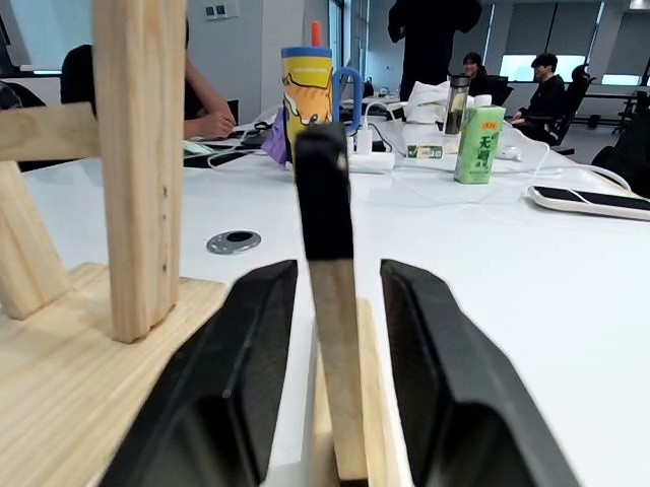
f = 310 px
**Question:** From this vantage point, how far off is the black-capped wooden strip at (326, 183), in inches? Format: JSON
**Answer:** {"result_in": 2.4}

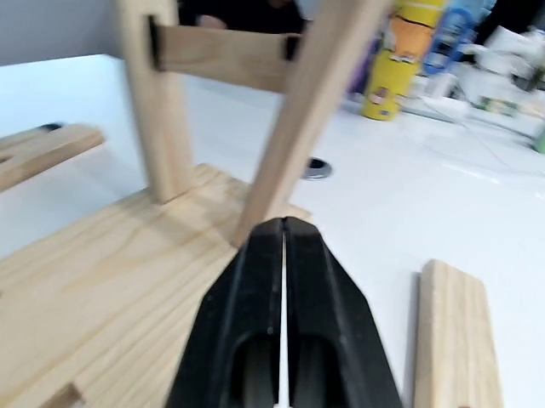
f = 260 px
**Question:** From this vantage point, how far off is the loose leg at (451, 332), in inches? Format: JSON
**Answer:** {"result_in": 5.9}

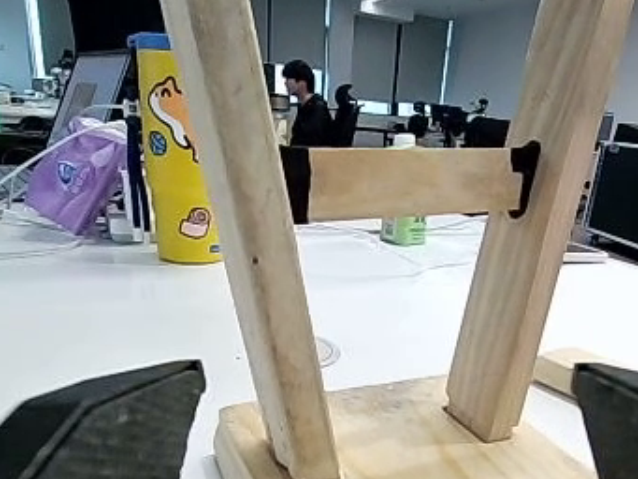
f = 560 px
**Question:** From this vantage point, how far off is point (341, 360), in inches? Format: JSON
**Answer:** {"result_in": 14.5}

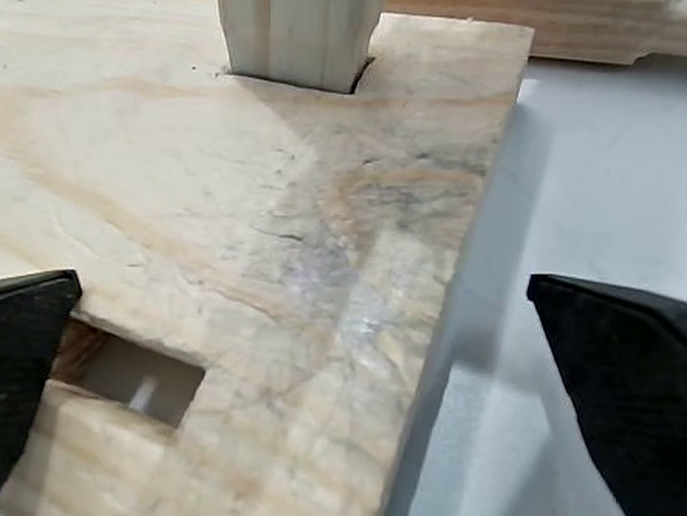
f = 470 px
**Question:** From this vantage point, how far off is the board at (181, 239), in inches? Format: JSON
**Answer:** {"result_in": 3.7}

